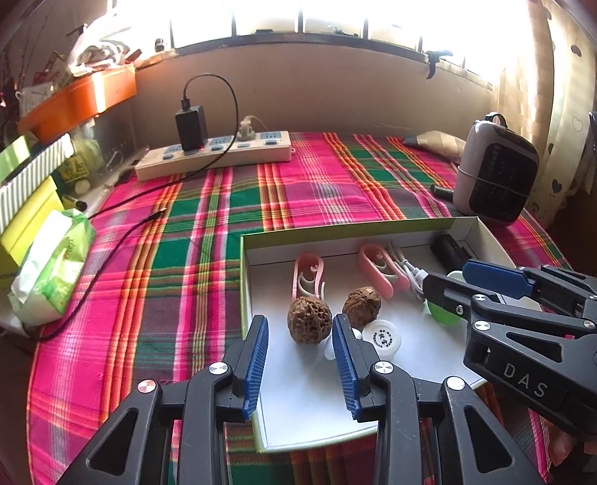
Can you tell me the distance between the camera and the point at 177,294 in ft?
0.59

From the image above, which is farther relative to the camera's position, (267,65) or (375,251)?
(267,65)

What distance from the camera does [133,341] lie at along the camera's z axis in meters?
0.15

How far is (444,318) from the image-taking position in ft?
0.51

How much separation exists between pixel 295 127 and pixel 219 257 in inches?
15.92

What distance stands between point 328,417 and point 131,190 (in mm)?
393

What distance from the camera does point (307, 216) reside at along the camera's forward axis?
25.0cm

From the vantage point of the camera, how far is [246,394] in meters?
0.07

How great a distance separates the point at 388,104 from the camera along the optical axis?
47.6cm

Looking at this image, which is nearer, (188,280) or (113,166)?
(188,280)

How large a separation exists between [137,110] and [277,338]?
0.56 m

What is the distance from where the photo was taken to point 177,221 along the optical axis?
0.817 feet

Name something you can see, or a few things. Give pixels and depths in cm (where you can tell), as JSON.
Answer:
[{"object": "black charger", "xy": [192, 127], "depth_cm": 31.3}, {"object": "green tissue pack", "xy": [53, 268]}, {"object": "black cable", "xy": [118, 245]}]

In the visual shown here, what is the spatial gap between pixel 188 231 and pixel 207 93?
371 mm

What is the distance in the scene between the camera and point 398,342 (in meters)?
0.13

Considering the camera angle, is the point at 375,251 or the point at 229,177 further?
the point at 229,177

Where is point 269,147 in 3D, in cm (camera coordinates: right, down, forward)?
(-4.2, -13.9, 33.4)

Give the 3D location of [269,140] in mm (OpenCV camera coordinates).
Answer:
(-45, -158, 350)
